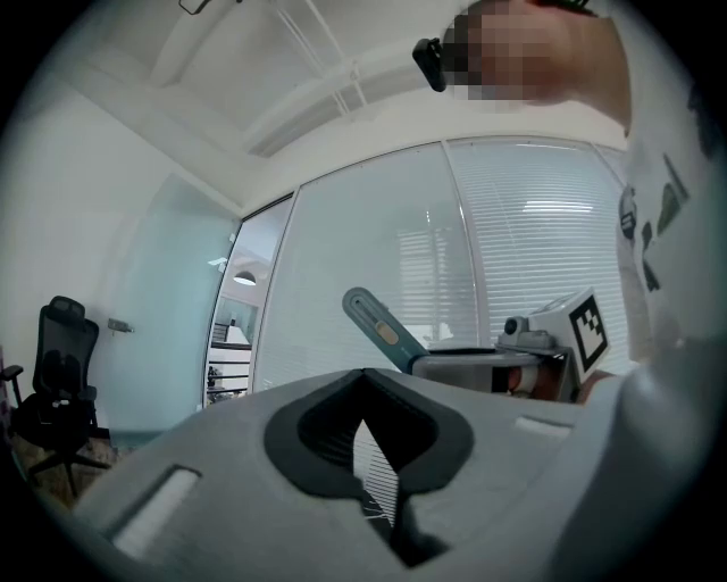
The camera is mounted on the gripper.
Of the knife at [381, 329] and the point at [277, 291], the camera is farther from the point at [277, 291].
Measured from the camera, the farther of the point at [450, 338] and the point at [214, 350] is the point at [214, 350].
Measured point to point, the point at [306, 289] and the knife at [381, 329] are 807 mm apart.
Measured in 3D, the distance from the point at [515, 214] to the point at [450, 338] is 620 mm.
